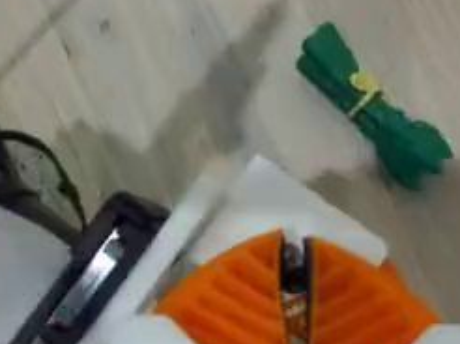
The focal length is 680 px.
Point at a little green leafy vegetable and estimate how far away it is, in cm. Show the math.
Pixel: (374, 111)
Edge pixels: (303, 43), (435, 175)
Apparent span = √((435 - 303)² + (175 - 43)²) = 187 px
Physical span ≈ 9.7 cm
Distance from the camera = focal length · physical span / apparent span = 680 · 9.7 / 187 = 35.3 cm
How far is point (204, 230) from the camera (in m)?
0.204
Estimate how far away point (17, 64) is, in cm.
40.6
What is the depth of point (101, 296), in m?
0.200
